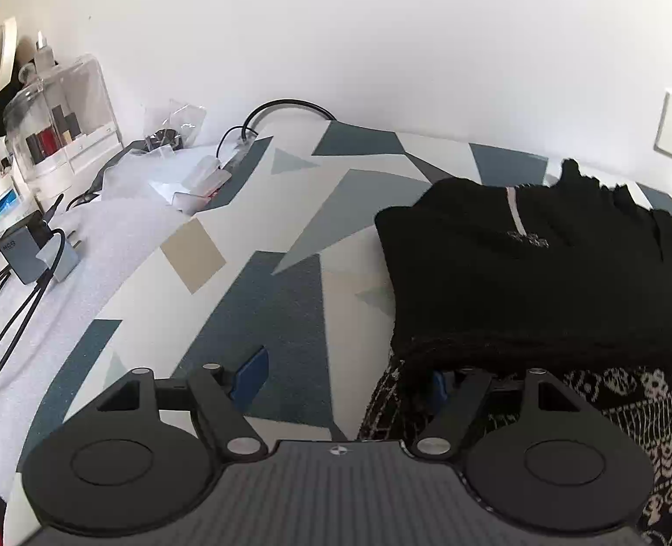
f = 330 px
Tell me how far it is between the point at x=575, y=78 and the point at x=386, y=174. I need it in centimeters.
30.2 cm

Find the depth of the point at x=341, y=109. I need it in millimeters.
402 mm

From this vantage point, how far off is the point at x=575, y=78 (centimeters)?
27.6 cm

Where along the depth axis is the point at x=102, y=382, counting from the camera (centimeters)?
16.6 cm

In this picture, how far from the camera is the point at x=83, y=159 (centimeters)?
41.0 cm

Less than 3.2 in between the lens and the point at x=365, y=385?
nope

